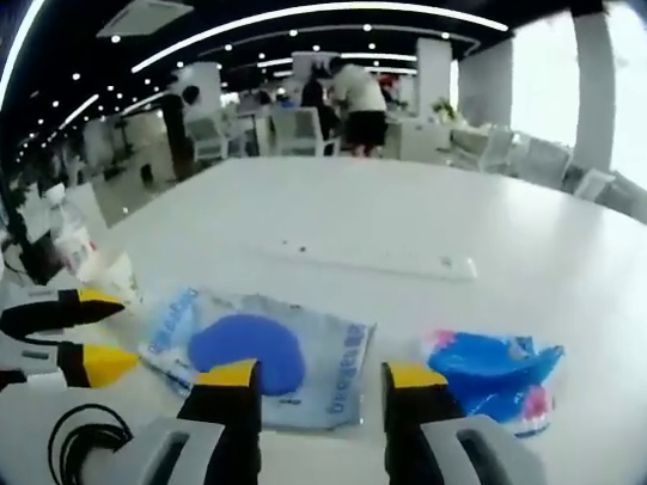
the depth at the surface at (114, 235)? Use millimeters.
429
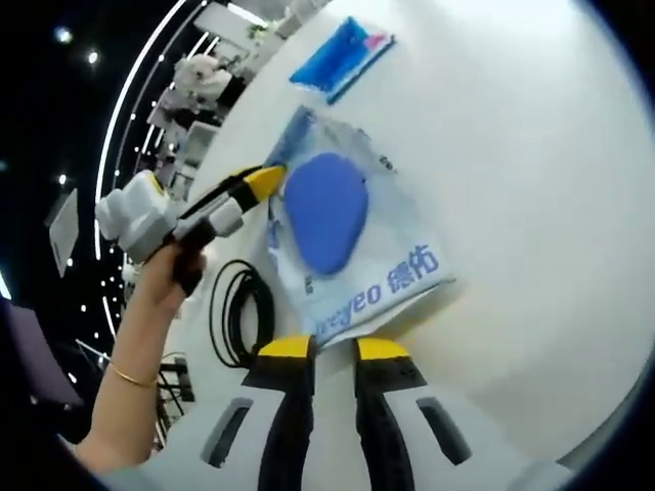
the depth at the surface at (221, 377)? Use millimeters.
248
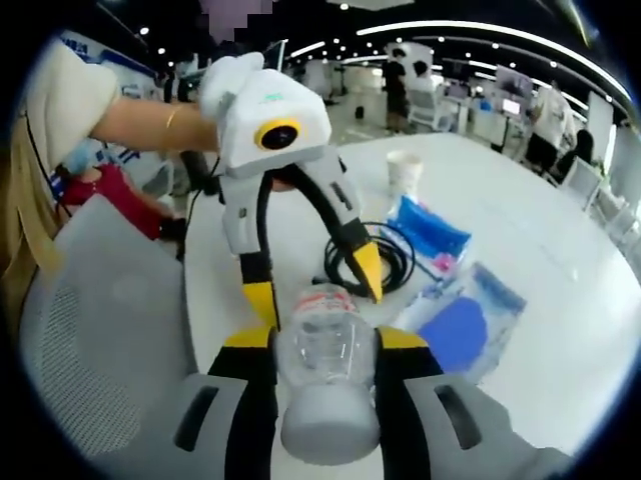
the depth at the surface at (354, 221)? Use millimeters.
159
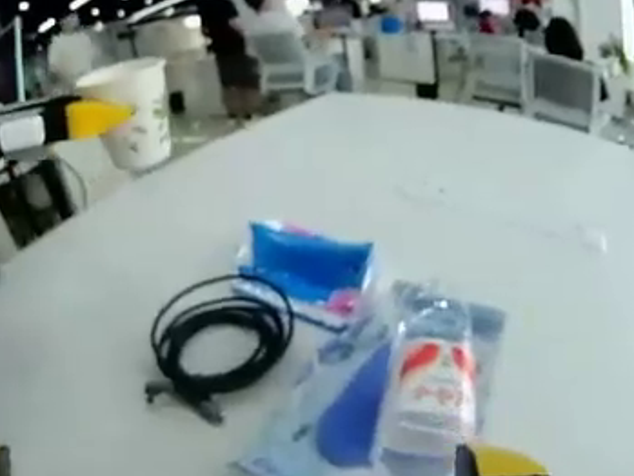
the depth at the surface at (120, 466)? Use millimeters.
199
